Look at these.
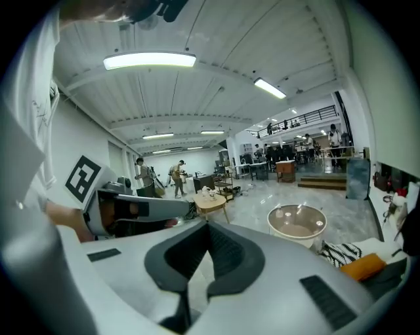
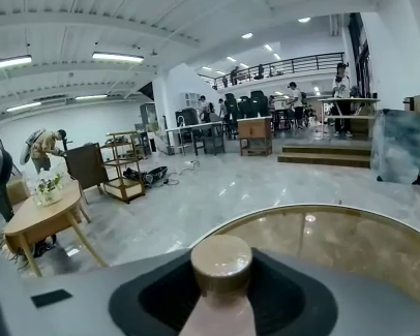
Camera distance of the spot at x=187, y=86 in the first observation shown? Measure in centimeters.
168 centimetres
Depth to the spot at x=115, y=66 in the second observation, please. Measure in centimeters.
341 centimetres
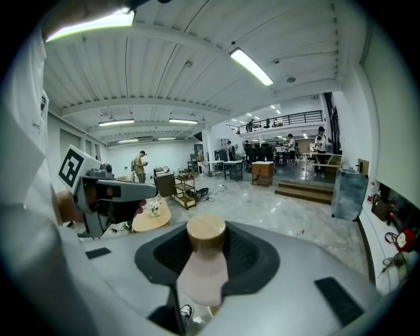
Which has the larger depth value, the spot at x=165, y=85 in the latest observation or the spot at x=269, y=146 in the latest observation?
the spot at x=269, y=146 in the latest observation
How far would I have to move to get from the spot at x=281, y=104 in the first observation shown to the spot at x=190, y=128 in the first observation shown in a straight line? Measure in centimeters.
375 centimetres
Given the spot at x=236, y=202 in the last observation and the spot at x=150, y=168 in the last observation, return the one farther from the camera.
the spot at x=150, y=168 in the last observation
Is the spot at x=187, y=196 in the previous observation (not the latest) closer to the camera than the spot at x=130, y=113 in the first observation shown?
yes
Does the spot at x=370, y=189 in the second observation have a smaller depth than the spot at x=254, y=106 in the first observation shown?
yes
